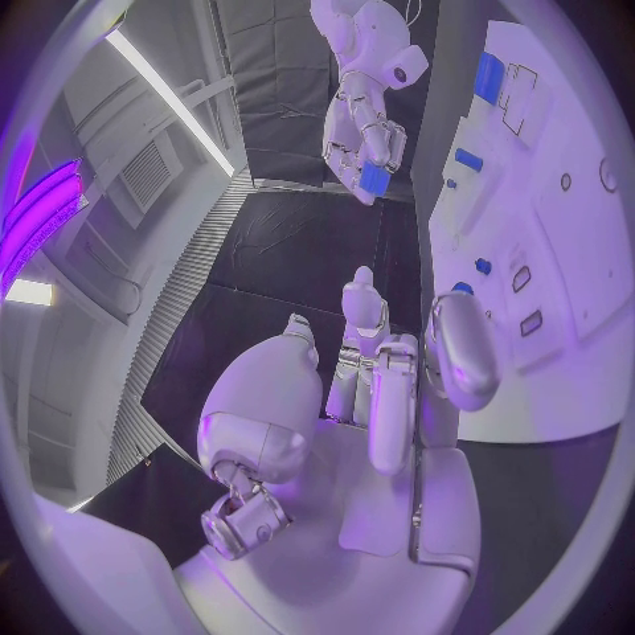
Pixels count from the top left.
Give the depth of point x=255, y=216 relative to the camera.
117.2 centimetres
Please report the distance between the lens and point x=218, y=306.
93.8 centimetres
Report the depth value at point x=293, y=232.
105.7 centimetres
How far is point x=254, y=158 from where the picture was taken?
107.7 centimetres
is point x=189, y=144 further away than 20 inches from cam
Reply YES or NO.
YES
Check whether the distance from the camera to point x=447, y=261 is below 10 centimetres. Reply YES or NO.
NO
